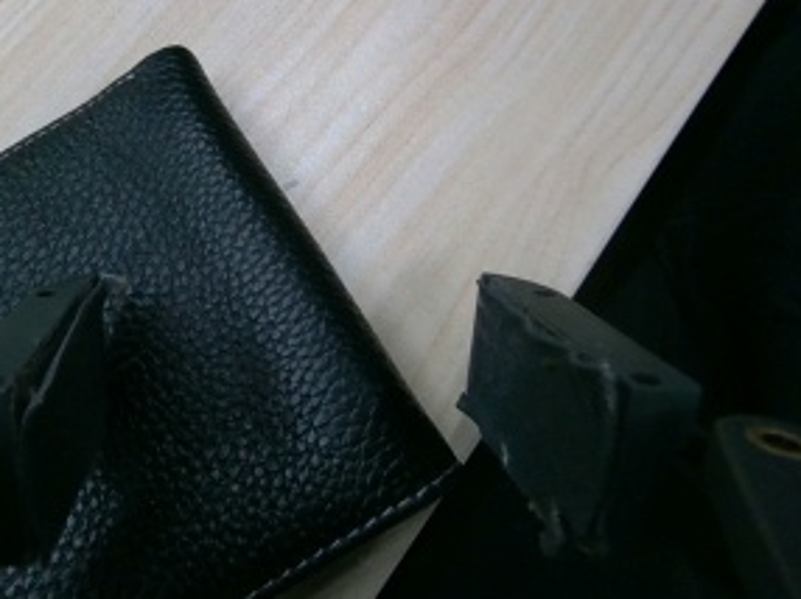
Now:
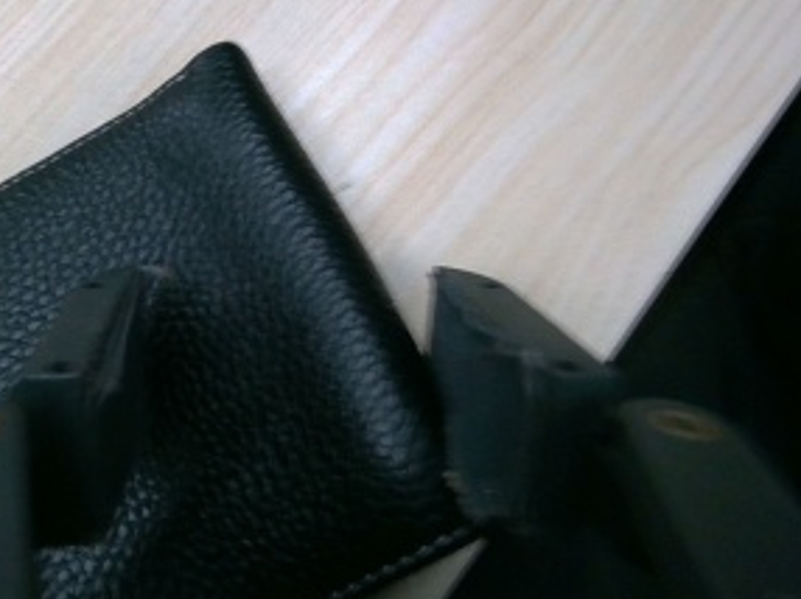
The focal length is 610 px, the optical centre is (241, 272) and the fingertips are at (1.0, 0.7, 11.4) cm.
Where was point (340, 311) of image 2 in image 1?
[288, 301]
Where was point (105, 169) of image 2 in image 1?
[54, 165]
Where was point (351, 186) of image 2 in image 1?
[298, 183]
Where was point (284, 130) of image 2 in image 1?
[233, 131]
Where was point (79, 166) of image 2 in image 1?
[29, 163]
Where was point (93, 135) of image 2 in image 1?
[43, 132]
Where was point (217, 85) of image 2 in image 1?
[165, 86]
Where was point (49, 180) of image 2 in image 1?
out of view
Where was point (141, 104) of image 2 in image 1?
[91, 102]
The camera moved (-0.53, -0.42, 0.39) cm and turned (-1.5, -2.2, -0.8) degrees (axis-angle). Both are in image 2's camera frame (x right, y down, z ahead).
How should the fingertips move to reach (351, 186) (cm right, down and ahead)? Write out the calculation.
Match in image 1: (298, 183)
Lens distortion: small
Without the rotation = (298, 183) rotated by (1.5, 2.2, 0.8) degrees = (323, 167)
Parallax in x = 323 − 351 = -28 px
Pixels from centre = 323 − 241 = 82 px
Depth = (focal length × move right − pixels from centre × move ahead) ÷ parallax = (610 × (-0.53) − 82 × 0.39) ÷ (-28) = (-323.3 − 31.98) ÷ (-28) = -355.28 ÷ (-28) = 12.7 cm
Right of the camera = (x − centre x) × depth ÷ focal length = (351 − 241) × 12.7 ÷ 610 = 2.3 cm
Down from the camera = (y − centre y) × depth ÷ focal length = (186 − 272) × 12.7 ÷ 610 = -1.8 cm
Offset = (right, down, depth) − fingertips = (2.3, -1.8, 12.7) − (1.0, 0.7, 11.4) = (1.3, -2.5, 1.3) cm
Is that point where the fingertips would close? no
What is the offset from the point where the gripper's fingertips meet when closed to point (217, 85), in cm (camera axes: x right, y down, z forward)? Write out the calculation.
Match in image 1: (165, 86)
Lens distortion: small
Without the rotation = (165, 86) rotated by (1.5, 2.2, 0.8) degrees = (191, 68)
Parallax in x = 191 − 217 = -26 px
Pixels from centre = 191 − 241 = -50 px
Depth = (focal length × move right − pixels from centre × move ahead) ÷ parallax = (610 × (-0.53) − (-50) × 0.39) ÷ (-26) = (-323.3 − (-19.5)) ÷ (-26) = -303.8 ÷ (-26) = 11.7 cm
Right of the camera = (x − centre x) × depth ÷ focal length = (217 − 241) × 11.7 ÷ 610 = -0.5 cm
Down from the camera = (y − centre y) × depth ÷ focal length = (85 − 272) × 11.7 ÷ 610 = -3.6 cm
Offset = (right, down, depth) − fingertips = (-0.5, -3.6, 11.7) − (1.0, 0.7, 11.4) = (-1.5, -4.3, 0.3) cm
Is that point where the fingertips would close? no
